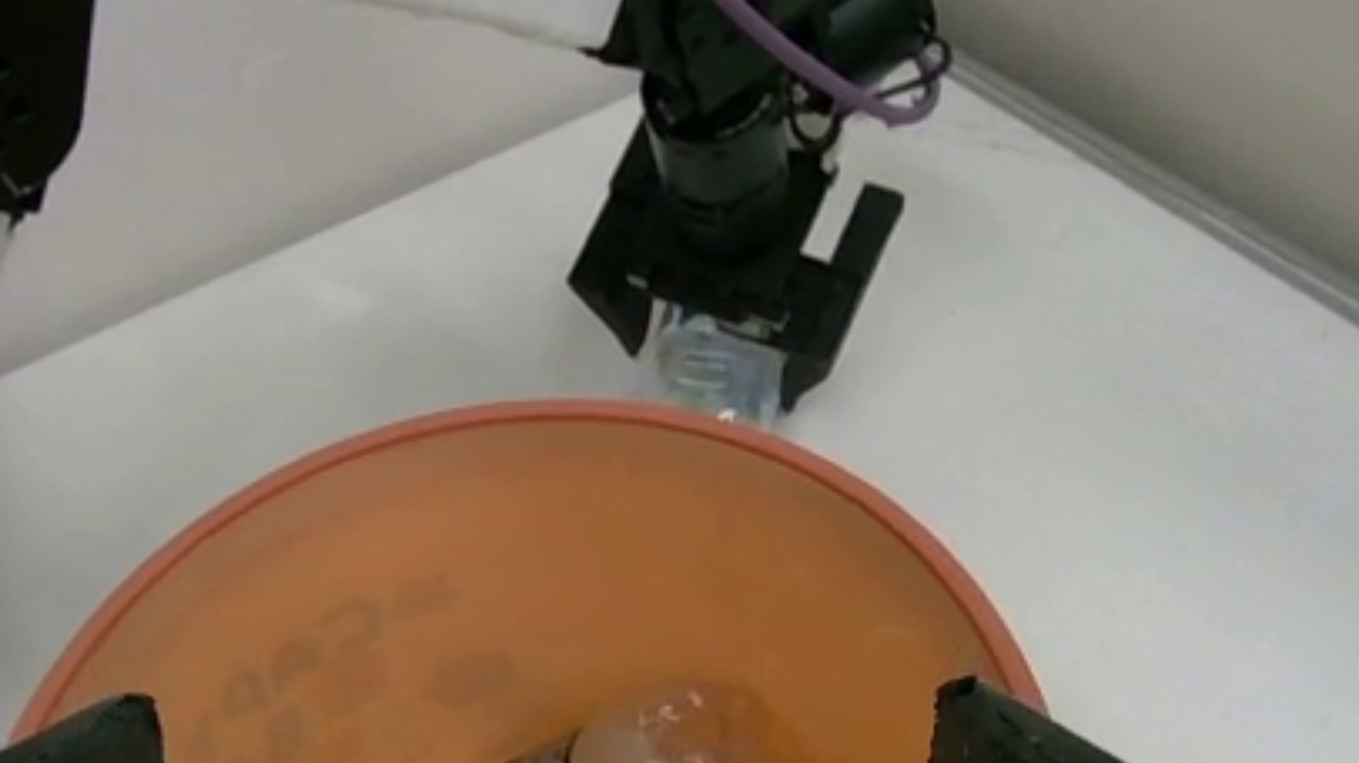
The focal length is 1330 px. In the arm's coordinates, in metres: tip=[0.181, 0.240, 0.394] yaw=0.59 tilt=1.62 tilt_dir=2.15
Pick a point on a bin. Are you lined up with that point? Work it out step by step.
Bin: pixel (353, 620)
Where the gripper would land if it went straight down: below the picture
Error right in the picture: about -0.082 m
Error up in the picture: about 0.165 m
Picture right, in the arm's axes = (cos(yaw), sin(yaw)) = (cos(0.59), sin(0.59)) = (0.831, 0.556)
Picture up, in the arm's axes = (-sin(yaw), cos(yaw)) = (-0.556, 0.831)
Move = error right * picture right + error up * picture up = -0.082 * (0.831, 0.556) + 0.165 * (-0.556, 0.831) = (-0.160, 0.092) m
Target = tip + move = (0.181, 0.240) + (-0.160, 0.092) = (0.021, 0.332) m
Distance to move = sqrt((-0.160)^2 + 0.092^2) = 0.185 m
Lined up (within 0.02 m)? 0.185 >= 0.02, so no
